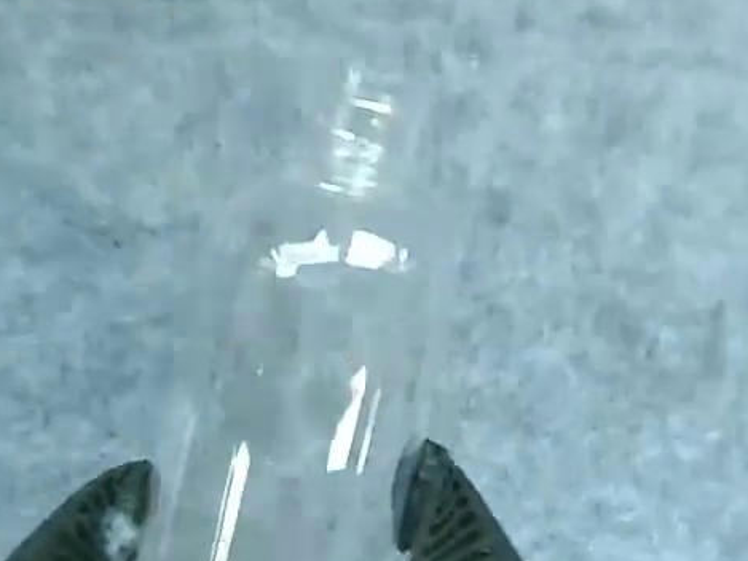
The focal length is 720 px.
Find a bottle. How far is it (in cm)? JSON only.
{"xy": [270, 544], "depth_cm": 14.4}
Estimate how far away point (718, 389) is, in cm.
16.2
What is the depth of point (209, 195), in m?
0.144
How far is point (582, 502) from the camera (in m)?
0.161
